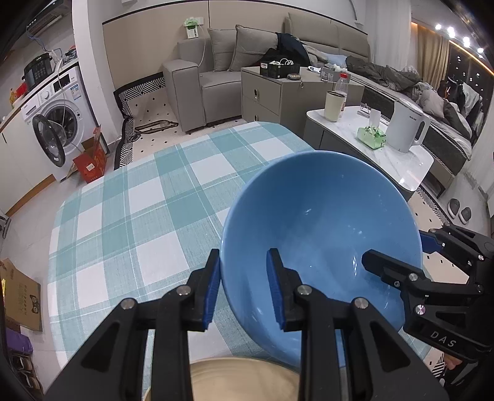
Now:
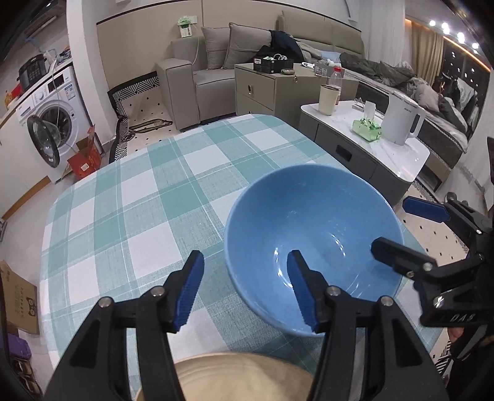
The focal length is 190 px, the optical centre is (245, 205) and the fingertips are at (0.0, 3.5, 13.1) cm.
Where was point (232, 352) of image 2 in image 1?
[235, 357]
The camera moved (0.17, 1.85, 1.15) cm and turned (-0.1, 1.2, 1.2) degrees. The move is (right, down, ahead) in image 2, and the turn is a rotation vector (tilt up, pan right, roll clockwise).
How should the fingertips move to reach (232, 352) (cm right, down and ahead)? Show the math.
Same point in image 1: (235, 357)
Lens distortion: too large to triangulate
Depth ≈ 13.2 cm
Right of the camera ≈ -1.1 cm
Down from the camera ≈ 13.3 cm
Offset = (right, down, depth) - fingertips = (-1.1, 13.3, 13.2) - (0.0, 3.5, 13.1) = (-1.1, 9.8, 0.1) cm
If I closed now, would that point be between the fingertips? no
